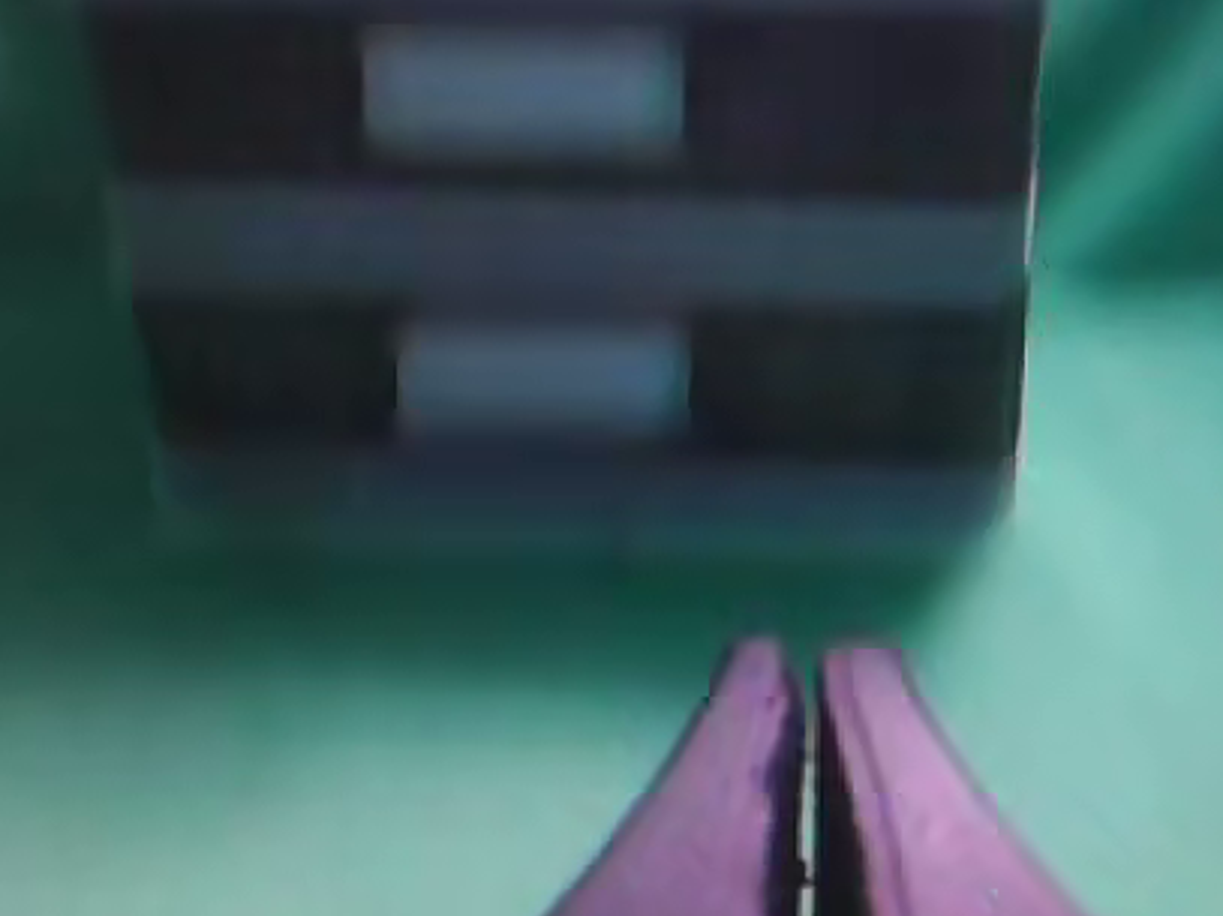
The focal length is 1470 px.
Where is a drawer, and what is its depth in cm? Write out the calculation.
Position in the image: (701, 103)
Endpoints: (103, 102), (1031, 108)
Apparent span = sqrt((1031 - 103)^2 + (108 - 102)^2) = 928 px
Actual span: about 31.3 cm
Distance from the camera = focal length * actual span / apparent span = 1470 * 31.3 / 928 = 49.6 cm
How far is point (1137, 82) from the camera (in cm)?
69.6
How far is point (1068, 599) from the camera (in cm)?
49.3
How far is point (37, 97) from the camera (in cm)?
71.8
